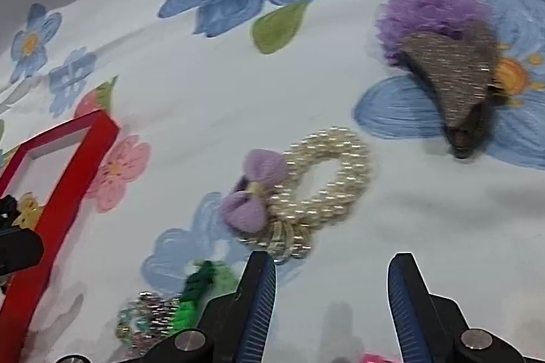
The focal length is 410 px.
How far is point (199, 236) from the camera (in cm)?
24.3
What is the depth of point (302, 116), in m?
0.275
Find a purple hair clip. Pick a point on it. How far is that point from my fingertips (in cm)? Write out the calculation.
Where the fingertips would meet: at (330, 270), depth ≈ 12.9 cm
Purple hair clip: at (264, 167), depth ≈ 23.3 cm
Forward = object depth - fingertip depth = 23.3 - 12.9 = 10.4 cm
Right of the fingertips ≈ -3.7 cm
Down from the fingertips ≈ -3.1 cm
Straight-line distance = √(forward² + right² + down²) = √(10.4² + (-3.7)² + (-3.1)²) = 11.5 cm
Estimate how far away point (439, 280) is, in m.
0.175
